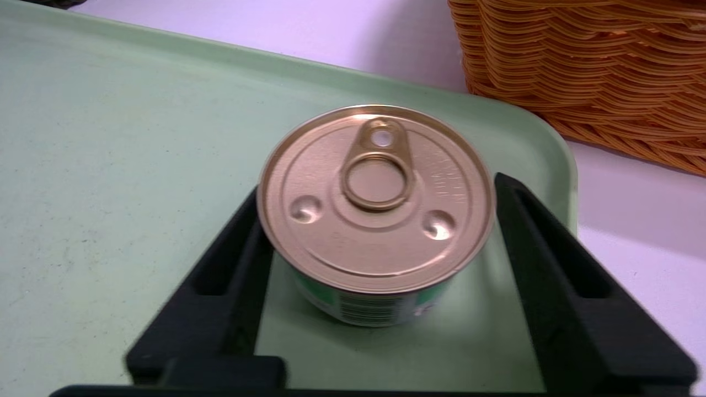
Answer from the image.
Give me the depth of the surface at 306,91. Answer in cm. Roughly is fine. About 21 cm from the camera.
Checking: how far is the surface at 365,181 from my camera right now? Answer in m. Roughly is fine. Roughly 0.09 m.
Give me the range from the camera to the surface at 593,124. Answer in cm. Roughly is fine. Its depth is about 17 cm.
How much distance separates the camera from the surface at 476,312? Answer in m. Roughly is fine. 0.13 m or so.
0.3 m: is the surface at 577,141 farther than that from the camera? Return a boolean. false
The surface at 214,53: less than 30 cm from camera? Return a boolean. true
